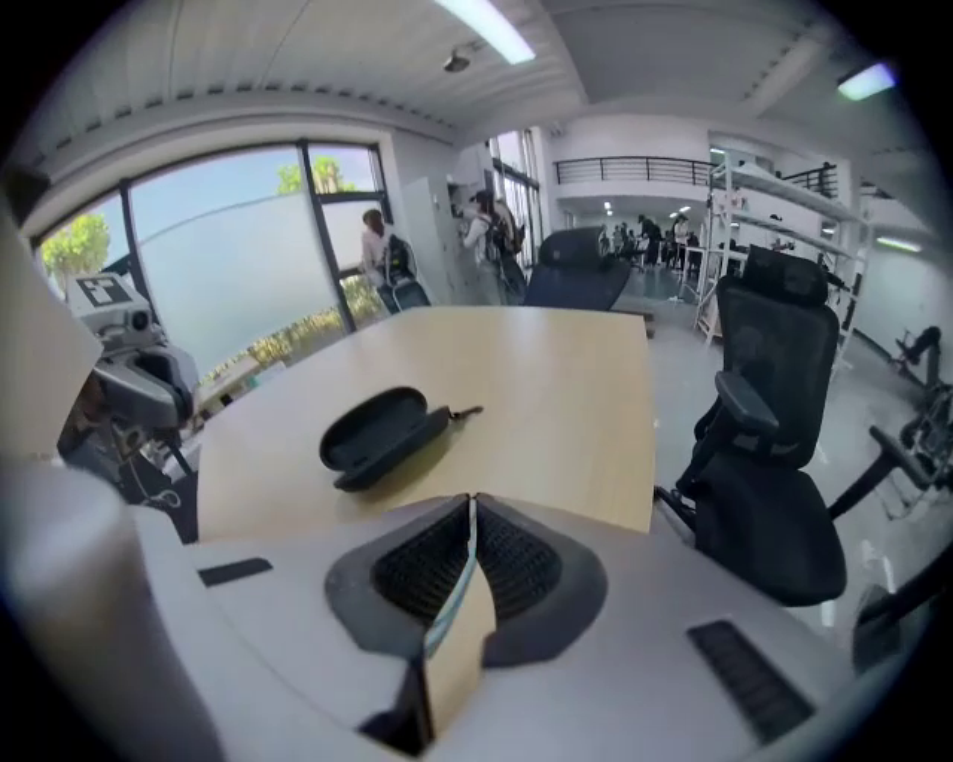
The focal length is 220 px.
Q: need width of the case
A: Approx. 16.1 centimeters.
Q: Find the depth of the case.
A: Approx. 30.0 centimeters.
